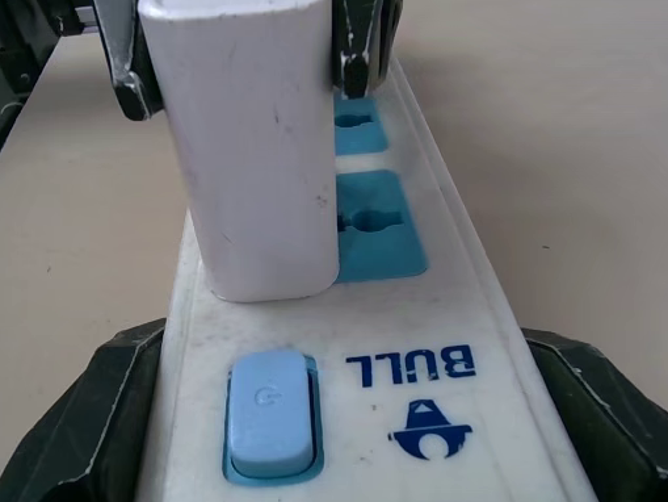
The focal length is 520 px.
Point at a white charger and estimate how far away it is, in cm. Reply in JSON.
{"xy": [252, 146], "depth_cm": 6.9}
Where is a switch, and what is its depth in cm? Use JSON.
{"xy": [269, 415], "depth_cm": 6.6}
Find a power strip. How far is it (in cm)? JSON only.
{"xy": [404, 369], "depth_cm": 7.3}
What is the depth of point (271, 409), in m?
0.067
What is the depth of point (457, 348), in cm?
7.4
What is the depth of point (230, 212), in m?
0.075
